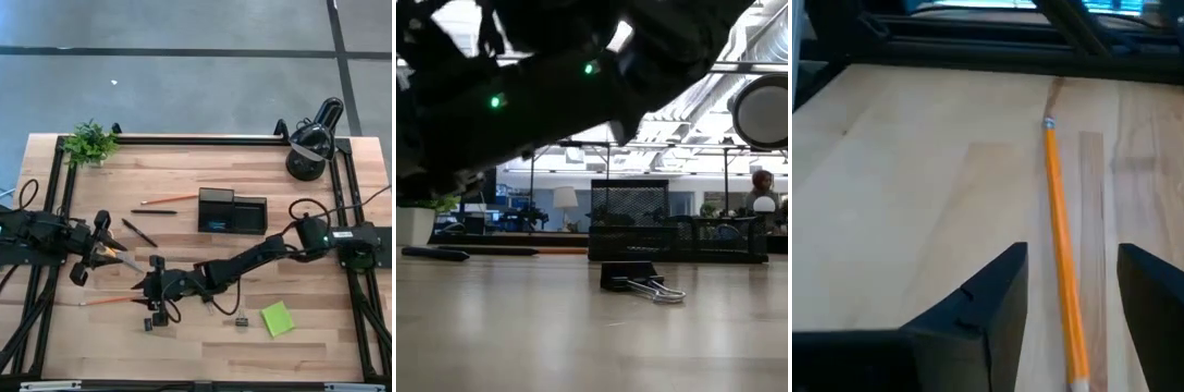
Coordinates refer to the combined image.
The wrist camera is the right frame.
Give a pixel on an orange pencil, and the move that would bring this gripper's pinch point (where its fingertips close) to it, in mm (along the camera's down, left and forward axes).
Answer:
(1061, 245), offset (5, -7, 61)

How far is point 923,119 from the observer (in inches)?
10.47

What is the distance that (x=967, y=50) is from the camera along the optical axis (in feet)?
1.03

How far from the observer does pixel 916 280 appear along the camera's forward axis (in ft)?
0.55

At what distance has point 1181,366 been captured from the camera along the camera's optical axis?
0.06m

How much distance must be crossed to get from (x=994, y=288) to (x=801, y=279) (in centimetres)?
13.1

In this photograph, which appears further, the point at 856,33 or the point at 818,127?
the point at 856,33

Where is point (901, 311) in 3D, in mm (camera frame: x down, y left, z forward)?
(49, 35, 156)

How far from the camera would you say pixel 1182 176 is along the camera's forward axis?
0.20m

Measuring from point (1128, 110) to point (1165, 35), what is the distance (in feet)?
0.36

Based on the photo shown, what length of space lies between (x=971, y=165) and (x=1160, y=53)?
0.19 meters

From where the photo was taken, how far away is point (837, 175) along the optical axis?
0.23m

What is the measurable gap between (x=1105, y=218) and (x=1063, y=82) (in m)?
0.16

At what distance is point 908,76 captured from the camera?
0.32 metres

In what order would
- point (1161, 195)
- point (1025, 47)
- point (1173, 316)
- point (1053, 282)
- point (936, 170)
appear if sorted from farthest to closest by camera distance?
point (1025, 47) > point (936, 170) > point (1161, 195) > point (1053, 282) > point (1173, 316)

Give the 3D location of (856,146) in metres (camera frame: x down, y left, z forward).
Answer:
(-0.032, 0.084, 0.247)

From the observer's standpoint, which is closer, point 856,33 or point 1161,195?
point 1161,195

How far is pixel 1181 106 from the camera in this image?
9.97 inches
